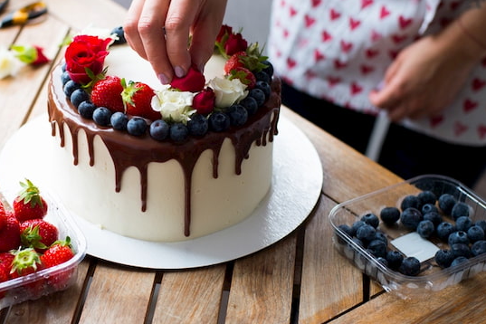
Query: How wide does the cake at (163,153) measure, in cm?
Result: Roughly 19.3 cm
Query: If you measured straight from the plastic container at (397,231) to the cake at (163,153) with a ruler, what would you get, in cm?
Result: Roughly 22.2 cm
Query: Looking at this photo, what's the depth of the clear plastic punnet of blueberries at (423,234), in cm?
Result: Roughly 90.1 cm
